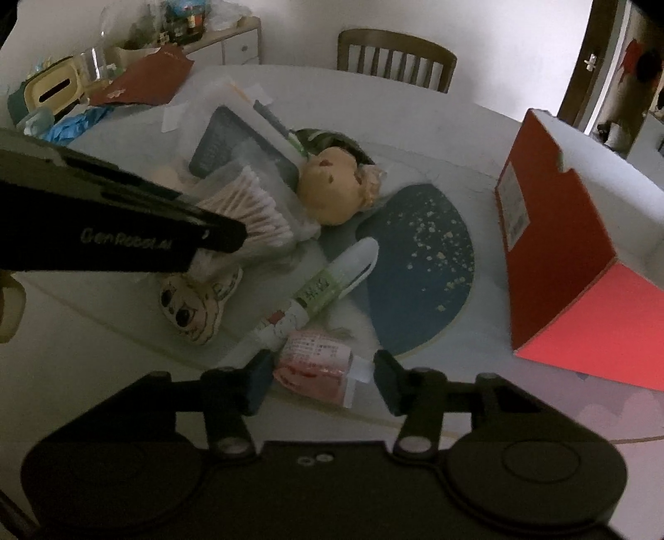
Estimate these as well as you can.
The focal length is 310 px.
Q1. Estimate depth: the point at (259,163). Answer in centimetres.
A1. 19.6

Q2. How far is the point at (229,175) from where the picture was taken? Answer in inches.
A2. 7.0

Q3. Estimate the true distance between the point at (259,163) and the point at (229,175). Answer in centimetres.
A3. 2.7

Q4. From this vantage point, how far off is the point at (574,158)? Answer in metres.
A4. 0.160

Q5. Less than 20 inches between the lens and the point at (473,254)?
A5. yep

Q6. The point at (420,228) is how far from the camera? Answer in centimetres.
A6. 25.3

